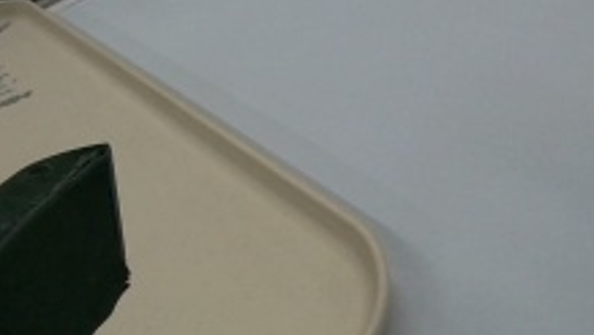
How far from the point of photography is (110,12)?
0.386 metres

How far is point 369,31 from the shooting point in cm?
29.0

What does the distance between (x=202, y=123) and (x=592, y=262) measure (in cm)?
15.4

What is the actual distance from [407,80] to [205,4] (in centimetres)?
16.0

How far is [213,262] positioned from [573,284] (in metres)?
0.112

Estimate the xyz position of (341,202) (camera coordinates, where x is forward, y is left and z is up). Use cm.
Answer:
(21.1, -1.6, -1.2)

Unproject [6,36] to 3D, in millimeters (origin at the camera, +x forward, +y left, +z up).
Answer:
(388, 183, 84)

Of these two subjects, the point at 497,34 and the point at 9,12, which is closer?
the point at 497,34

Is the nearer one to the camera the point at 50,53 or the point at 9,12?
the point at 50,53

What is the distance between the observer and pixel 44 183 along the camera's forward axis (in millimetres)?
82

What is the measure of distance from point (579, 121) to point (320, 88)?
11.0 cm

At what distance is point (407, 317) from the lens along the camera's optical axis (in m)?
0.171

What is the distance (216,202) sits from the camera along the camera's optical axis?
221 mm

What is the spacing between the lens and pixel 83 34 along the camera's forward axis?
341 mm

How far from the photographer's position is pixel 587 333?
0.501ft

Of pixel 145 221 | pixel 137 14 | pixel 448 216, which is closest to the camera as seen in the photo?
pixel 448 216

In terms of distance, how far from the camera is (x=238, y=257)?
0.199 meters

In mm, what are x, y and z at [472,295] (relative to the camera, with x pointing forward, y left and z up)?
(171, -51, -37)

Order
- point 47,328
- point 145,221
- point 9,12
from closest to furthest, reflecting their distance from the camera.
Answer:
point 47,328
point 145,221
point 9,12

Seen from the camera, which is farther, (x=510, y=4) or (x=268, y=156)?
(x=510, y=4)

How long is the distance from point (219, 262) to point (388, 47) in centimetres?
13.4

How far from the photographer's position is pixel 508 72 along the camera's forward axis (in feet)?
0.788
